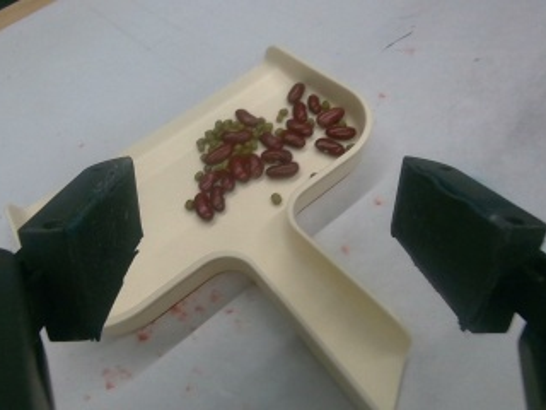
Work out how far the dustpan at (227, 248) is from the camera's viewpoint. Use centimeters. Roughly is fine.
It's roughly 17 centimeters from the lens.
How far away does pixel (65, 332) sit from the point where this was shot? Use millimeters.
The camera is 70 millimeters from pixel (65, 332).
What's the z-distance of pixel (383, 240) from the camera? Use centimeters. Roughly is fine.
Roughly 16 centimeters.
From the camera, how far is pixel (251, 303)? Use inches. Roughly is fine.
Estimated at 6 inches.
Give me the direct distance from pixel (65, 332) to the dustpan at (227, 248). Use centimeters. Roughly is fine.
10 centimeters or so.
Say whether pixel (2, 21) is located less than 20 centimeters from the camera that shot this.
no
